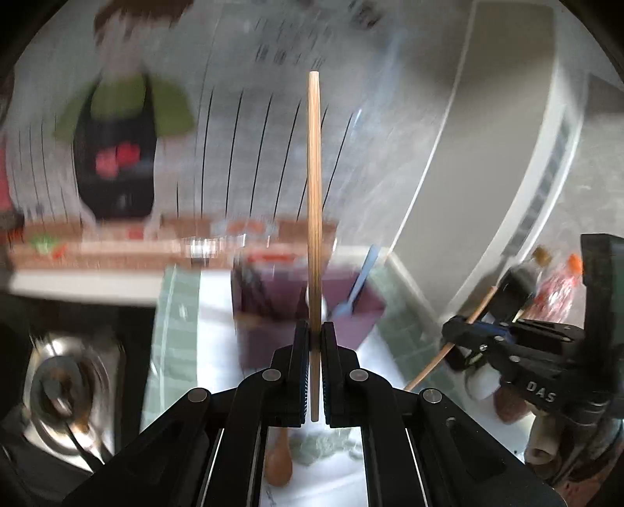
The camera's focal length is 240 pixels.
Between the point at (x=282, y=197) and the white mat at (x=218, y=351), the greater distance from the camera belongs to the point at (x=282, y=197).
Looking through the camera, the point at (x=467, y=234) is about 327 mm away.
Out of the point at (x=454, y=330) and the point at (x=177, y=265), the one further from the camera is the point at (x=177, y=265).
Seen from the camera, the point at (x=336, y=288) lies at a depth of 348 mm.
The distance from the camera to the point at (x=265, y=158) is 323 mm.
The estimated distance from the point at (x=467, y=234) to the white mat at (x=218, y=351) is 417 mm.
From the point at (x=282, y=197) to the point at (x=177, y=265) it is 221 mm.
